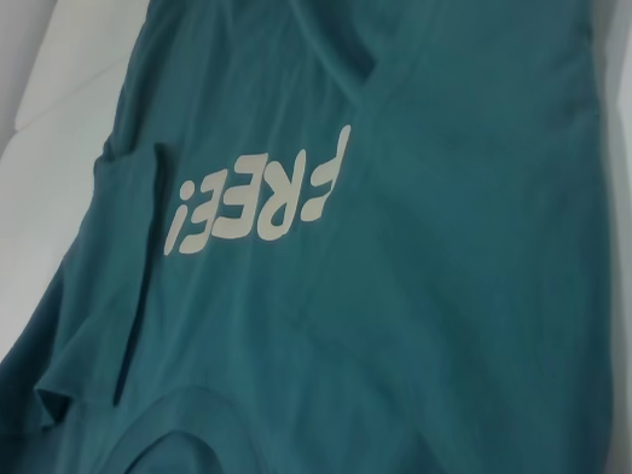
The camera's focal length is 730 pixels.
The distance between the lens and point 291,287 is 356mm.
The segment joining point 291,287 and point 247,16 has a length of 240mm.
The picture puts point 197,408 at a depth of 379mm.
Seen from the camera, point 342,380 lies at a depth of 302mm.
